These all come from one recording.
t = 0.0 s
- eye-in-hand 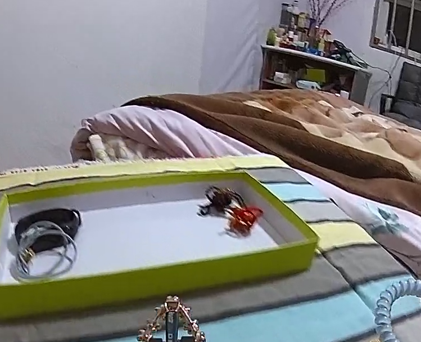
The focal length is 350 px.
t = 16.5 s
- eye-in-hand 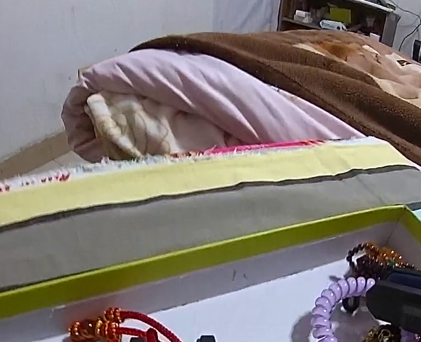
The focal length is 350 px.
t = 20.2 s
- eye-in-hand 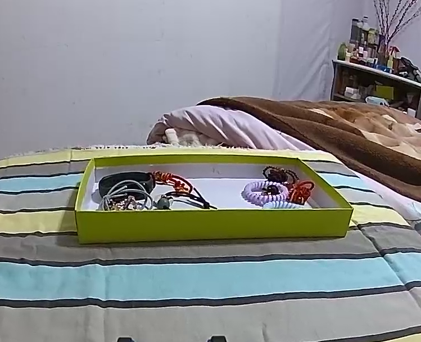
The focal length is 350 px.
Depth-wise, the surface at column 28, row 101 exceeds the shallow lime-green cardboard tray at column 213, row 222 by 872 mm.
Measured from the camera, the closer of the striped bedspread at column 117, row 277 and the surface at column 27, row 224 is the striped bedspread at column 117, row 277.
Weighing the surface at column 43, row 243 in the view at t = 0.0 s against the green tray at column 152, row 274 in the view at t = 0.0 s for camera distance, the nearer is the green tray at column 152, row 274 in the view at t = 0.0 s.
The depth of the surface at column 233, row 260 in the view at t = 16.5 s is 156 mm.
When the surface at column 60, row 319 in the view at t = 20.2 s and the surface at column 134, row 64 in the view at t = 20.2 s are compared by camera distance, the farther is the surface at column 134, row 64 in the view at t = 20.2 s.
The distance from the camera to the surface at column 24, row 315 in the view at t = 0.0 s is 205 mm.
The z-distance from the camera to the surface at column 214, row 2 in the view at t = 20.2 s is 1598 mm.
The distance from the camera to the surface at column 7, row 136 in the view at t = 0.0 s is 1173 mm.
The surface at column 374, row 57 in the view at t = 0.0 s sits 2374 mm from the camera.
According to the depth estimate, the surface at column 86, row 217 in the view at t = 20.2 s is 288 mm from the camera.
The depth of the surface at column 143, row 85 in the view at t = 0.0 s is 1665 mm.
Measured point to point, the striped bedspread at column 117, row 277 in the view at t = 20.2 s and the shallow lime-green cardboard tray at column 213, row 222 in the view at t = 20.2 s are 101 mm apart.
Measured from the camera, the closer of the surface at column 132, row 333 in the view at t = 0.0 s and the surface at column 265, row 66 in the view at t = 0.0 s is the surface at column 132, row 333 in the view at t = 0.0 s.
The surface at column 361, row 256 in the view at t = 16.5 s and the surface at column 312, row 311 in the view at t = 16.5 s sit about 45 mm from each other.
